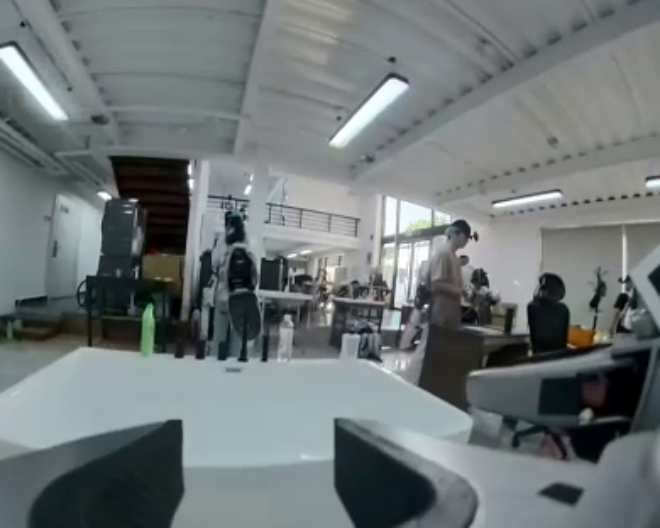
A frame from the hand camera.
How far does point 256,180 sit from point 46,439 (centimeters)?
371cm.
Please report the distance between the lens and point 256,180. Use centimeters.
356cm.
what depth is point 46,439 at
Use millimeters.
251mm.
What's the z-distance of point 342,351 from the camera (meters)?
1.32m.
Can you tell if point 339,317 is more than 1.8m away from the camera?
Yep.
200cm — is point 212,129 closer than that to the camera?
Nope.
